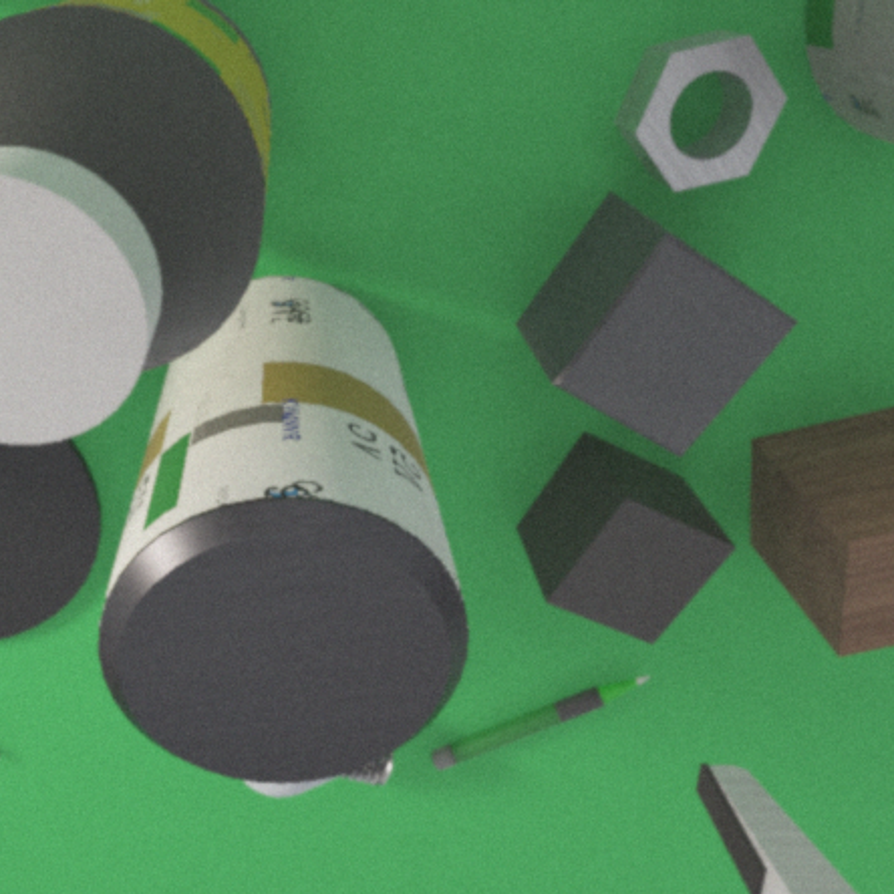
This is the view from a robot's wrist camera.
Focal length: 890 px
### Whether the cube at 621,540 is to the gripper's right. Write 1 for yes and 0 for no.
1

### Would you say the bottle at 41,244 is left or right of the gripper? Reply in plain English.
It's left for the bottle at 41,244.

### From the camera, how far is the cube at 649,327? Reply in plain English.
Maybe 212 millimetres.

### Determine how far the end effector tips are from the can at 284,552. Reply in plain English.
I estimate 37 millimetres.

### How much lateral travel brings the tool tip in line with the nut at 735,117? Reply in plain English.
It's 103 millimetres right.

